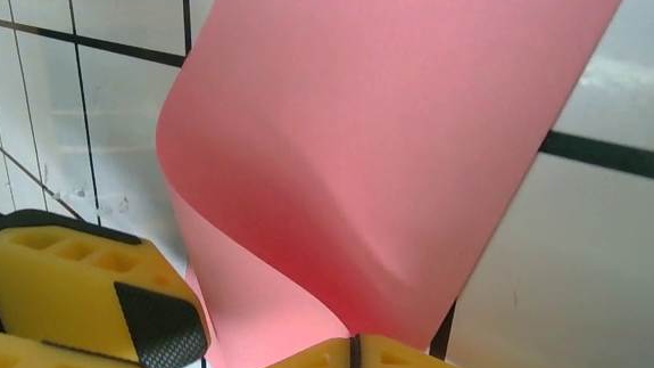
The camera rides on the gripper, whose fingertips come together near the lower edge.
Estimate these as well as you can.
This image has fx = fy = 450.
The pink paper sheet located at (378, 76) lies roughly 0.059 metres from the fingertips.
